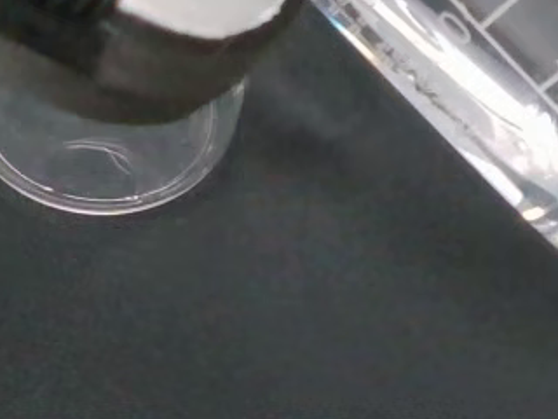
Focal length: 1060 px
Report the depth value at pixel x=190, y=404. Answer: About 9.1 inches from the camera.
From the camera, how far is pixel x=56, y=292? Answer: 9.3 inches or so.
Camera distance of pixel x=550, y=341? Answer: 9.9 inches from the camera.
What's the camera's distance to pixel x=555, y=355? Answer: It's about 9.8 inches away.
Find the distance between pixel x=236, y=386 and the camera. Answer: Pixel x=236, y=386 sits about 9.2 inches away.
